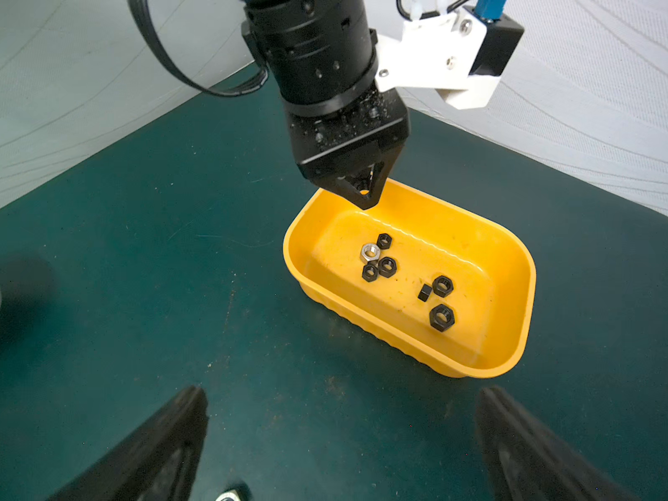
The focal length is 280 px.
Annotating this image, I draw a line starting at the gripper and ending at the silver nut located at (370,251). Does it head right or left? right
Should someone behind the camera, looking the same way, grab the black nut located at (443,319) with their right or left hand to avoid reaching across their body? right
